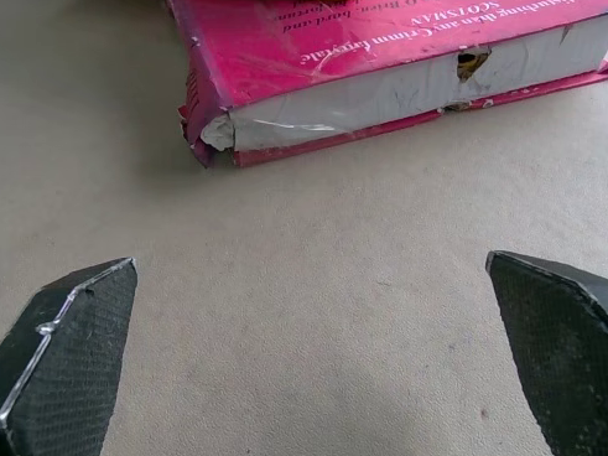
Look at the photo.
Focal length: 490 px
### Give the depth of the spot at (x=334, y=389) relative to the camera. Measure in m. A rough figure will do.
Maybe 0.12 m.

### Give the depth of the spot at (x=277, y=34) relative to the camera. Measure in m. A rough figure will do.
Maybe 0.17 m.

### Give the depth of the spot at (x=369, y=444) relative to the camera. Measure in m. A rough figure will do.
Maybe 0.11 m.

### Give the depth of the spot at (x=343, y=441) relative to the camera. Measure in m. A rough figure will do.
Maybe 0.11 m.

